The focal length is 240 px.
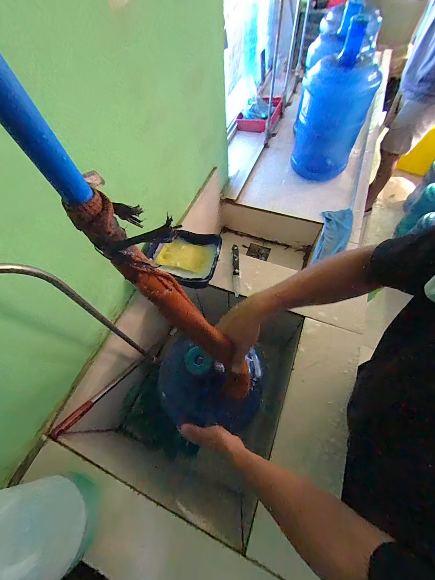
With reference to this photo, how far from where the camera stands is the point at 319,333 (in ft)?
1.994

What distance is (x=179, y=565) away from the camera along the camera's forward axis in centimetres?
45.4

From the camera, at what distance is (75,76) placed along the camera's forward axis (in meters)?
0.796

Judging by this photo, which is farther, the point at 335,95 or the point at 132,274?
the point at 335,95

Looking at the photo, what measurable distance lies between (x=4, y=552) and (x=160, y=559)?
29.4 centimetres

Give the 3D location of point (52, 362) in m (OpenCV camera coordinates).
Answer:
(-0.355, 0.156, 0.510)

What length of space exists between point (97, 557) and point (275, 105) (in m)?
1.959

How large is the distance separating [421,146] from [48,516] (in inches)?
118.34

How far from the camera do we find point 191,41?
0.704 m

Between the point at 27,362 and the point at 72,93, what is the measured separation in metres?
0.951

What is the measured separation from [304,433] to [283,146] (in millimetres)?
1453

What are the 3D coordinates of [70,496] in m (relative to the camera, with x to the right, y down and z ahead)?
(-0.255, 0.357, 0.410)

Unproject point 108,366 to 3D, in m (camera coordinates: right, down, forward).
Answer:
(-0.320, 0.223, 0.694)

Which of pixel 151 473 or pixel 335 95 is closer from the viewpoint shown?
pixel 151 473

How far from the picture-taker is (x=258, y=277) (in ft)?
2.311

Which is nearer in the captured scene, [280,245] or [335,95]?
[335,95]

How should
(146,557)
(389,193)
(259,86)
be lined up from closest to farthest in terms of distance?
(146,557), (259,86), (389,193)

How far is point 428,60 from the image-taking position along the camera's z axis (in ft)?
4.005

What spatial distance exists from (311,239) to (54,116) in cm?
118.7

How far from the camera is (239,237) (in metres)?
1.234

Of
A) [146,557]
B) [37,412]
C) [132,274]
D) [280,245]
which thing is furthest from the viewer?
[280,245]

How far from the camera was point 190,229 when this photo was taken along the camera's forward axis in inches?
48.48

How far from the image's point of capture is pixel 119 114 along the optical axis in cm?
93.2
